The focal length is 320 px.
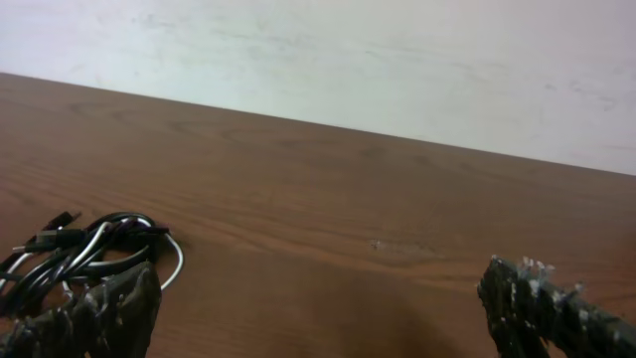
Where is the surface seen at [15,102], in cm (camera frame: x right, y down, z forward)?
(-52.4, -13.0, 55.8)

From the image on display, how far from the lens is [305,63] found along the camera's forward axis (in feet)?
1.783

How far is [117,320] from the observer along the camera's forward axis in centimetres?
7.5

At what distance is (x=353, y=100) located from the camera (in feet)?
1.854

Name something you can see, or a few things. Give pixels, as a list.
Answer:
- black cable [60,253]

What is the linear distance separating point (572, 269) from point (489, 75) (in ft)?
1.032

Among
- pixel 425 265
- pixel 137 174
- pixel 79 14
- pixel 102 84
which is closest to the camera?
pixel 425 265

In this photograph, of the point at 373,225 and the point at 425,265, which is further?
the point at 373,225

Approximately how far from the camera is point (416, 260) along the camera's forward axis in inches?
13.32

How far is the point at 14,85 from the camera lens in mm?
621

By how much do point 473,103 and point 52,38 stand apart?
77.7 cm

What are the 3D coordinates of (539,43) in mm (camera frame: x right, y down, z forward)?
(342, -205, 487)

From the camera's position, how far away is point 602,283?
336 millimetres

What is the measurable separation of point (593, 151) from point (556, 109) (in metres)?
0.109

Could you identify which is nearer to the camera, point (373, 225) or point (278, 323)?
point (278, 323)

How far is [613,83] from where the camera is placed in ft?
1.635

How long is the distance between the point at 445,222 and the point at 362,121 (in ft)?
0.832

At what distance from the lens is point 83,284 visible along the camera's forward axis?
27.0cm
